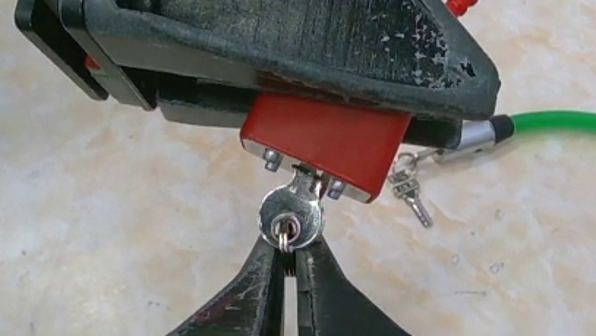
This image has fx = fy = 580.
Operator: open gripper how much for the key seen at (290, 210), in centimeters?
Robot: 1.8 cm
